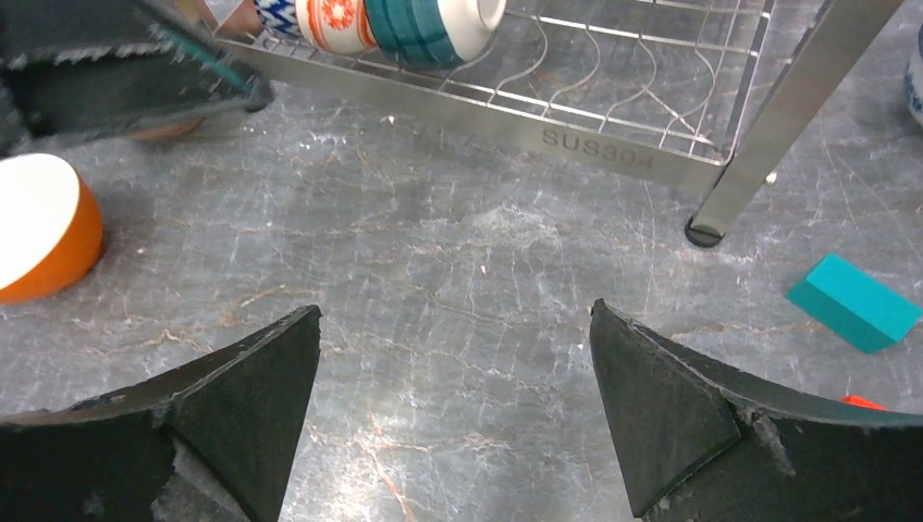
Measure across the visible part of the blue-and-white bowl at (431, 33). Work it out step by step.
Actual size ≈ 7.8 cm
Edges: (373, 34), (491, 34)
Size in pixels = 491 - 373 = 118 px
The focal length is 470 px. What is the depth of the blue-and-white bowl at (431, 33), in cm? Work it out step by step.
Distance from the camera = focal length × actual size / size in pixels = 470 × 7.8 / 118 = 31.1 cm
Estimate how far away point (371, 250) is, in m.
0.33
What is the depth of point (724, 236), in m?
0.30
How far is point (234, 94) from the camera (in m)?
0.17
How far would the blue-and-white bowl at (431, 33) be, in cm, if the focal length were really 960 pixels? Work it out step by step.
Distance from the camera = focal length × actual size / size in pixels = 960 × 7.8 / 118 = 63.5 cm
